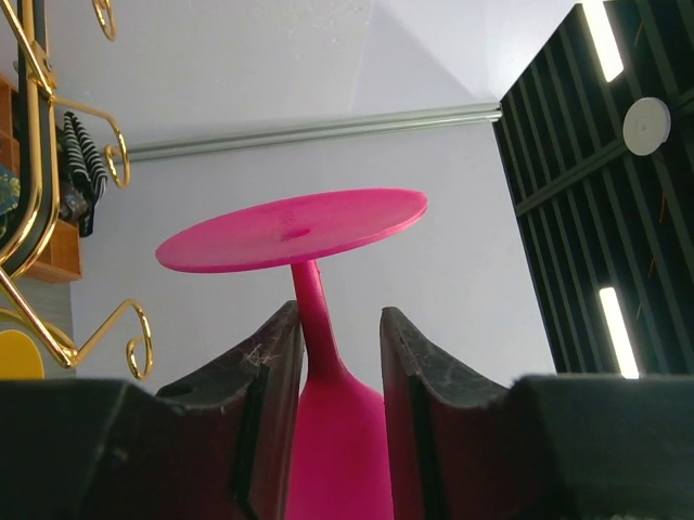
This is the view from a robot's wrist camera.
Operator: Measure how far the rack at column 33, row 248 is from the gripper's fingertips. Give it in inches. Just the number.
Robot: 6.3
